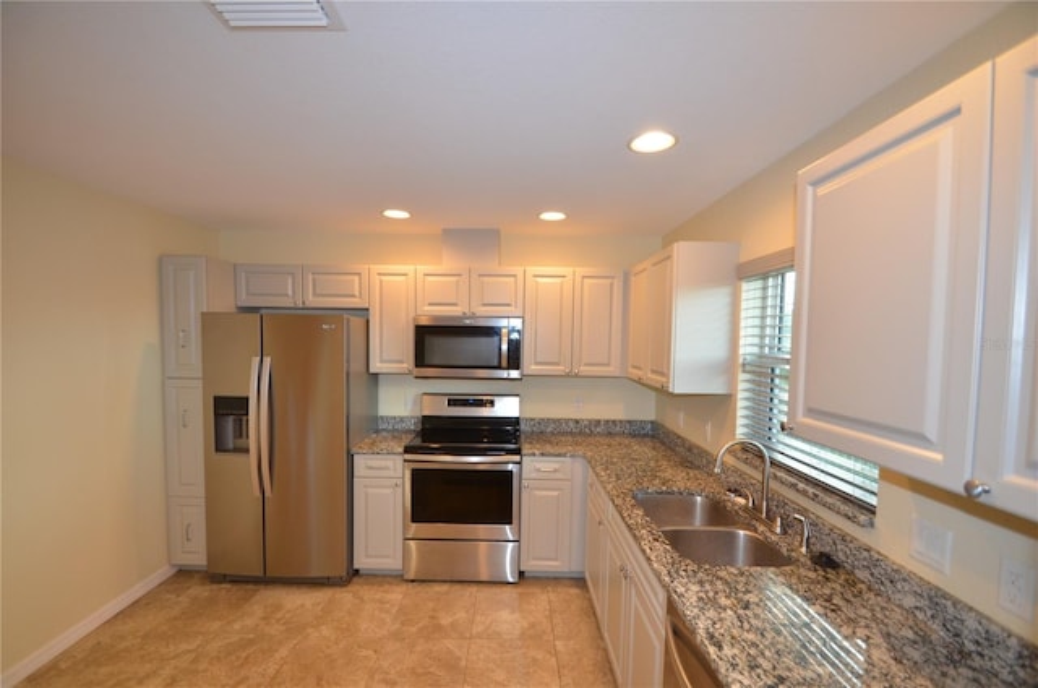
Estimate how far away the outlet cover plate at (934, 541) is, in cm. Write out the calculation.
Endpoints: (914, 514), (948, 575)
Physical span ≈ 18.8 cm
Span in pixels = sqrt((948 - 914)^2 + (575 - 514)^2) = 70 px
Focal length ≈ 400 px
Depth = focal length * physical span / span in pixels = 400 * 18.8 / 70 = 107.4 cm
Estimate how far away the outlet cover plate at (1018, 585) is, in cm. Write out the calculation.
Endpoints: (1020, 560), (1018, 616)
Physical span ≈ 12.8 cm
Span in pixels = sqrt((1020 - 1018)^2 + (616 - 560)^2) = 56 px
Depth = focal length * physical span / span in pixels = 400 * 12.8 / 56 = 91.4 cm
